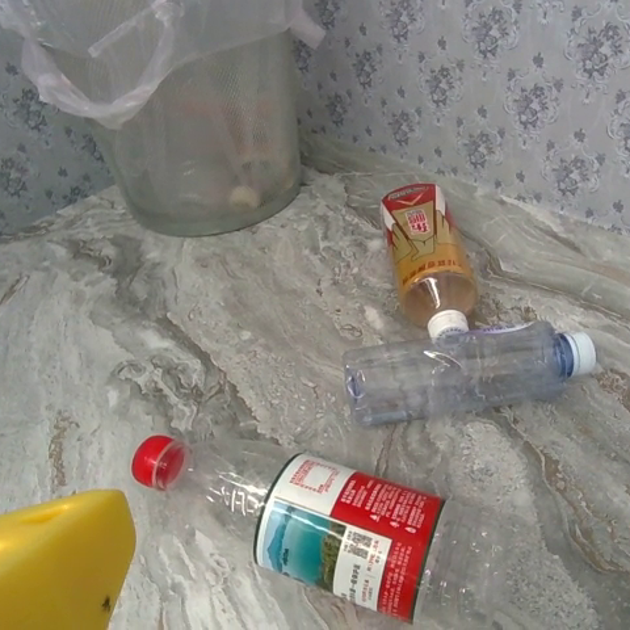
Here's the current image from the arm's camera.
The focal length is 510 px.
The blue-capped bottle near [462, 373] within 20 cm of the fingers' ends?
no

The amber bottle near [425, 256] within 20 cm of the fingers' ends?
no

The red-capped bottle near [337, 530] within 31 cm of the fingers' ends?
yes

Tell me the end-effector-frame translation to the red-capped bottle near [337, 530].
left by 2.1 cm; down by 14.0 cm; forward by 12.1 cm

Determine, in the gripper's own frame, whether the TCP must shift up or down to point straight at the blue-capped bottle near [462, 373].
down

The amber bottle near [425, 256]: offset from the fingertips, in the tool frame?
right by 3.9 cm; down by 6.3 cm; forward by 32.9 cm

